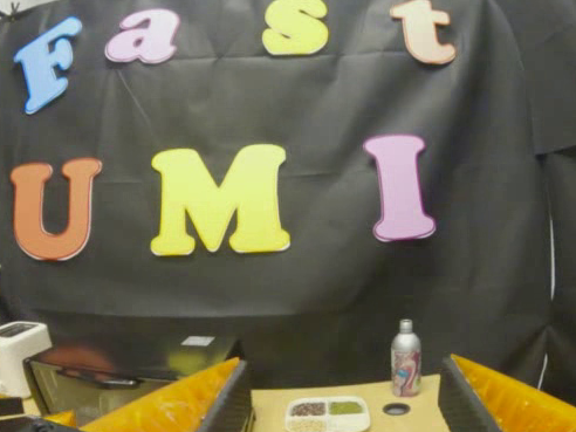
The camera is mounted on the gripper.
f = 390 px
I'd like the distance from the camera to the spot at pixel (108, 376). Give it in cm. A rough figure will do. 46 cm.
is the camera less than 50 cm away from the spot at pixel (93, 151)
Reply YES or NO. NO.
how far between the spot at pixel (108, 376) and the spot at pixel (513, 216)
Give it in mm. 972 mm.
